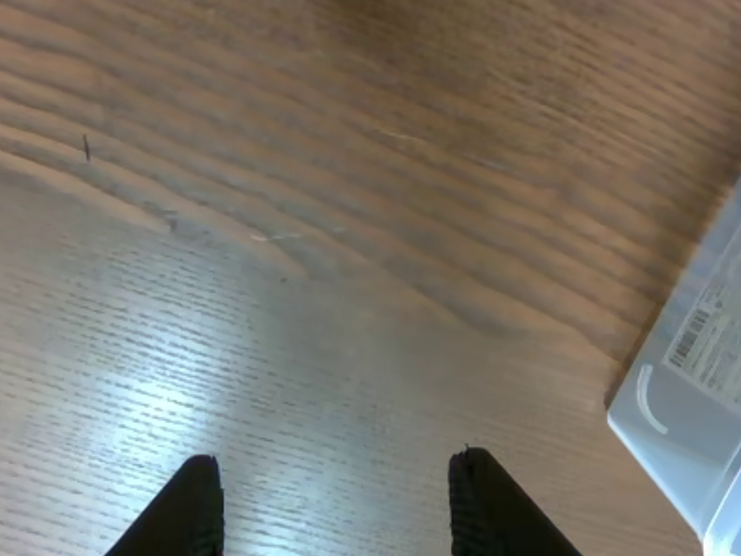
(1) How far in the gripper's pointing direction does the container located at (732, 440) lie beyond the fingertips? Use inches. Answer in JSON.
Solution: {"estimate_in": 3.7}
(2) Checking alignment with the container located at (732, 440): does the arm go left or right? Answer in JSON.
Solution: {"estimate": "right"}
